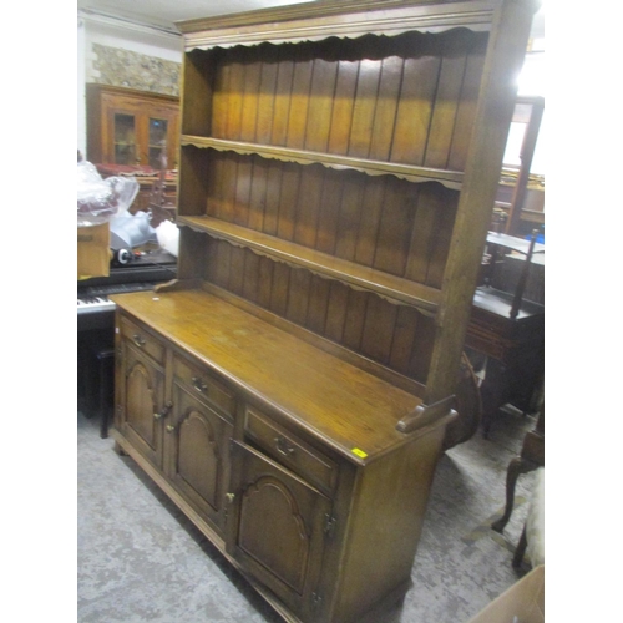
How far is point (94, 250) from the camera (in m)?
2.586
